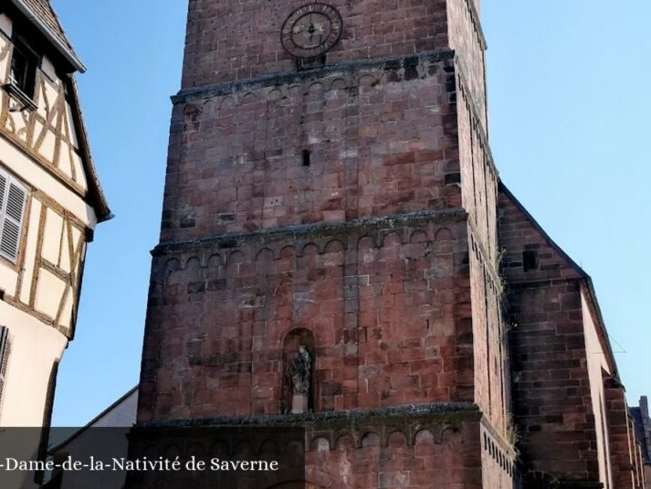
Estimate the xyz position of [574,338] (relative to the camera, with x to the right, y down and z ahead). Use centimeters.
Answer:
(512, 193, 2093)

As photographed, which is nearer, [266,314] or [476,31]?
[266,314]

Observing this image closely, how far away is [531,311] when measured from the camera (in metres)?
21.5

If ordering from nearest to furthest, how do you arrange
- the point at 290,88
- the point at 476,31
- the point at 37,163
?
the point at 37,163 < the point at 290,88 < the point at 476,31

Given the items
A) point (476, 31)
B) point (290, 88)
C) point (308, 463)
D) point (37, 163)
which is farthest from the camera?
point (476, 31)

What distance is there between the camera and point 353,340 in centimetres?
1737

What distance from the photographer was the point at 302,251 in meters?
18.3

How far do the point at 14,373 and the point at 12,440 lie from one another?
0.84 m

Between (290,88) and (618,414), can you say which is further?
(618,414)

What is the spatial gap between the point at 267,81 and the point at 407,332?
607 centimetres

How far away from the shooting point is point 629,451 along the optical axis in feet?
78.7

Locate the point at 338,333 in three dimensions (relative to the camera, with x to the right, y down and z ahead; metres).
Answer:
(0.22, 1.52, 17.51)

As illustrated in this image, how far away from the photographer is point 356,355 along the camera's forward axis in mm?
17230

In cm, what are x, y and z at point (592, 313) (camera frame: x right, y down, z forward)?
(636, 166, 2429)

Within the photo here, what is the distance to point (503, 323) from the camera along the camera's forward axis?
68.5 feet

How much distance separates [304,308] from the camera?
17.9m

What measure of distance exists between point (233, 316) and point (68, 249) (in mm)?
4366

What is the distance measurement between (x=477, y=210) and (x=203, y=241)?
534 centimetres

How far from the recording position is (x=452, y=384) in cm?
1645

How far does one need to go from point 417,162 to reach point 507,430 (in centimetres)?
537

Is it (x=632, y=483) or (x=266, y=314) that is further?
(x=632, y=483)

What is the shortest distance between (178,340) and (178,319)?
1.31 ft

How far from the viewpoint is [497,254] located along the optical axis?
21.6 meters
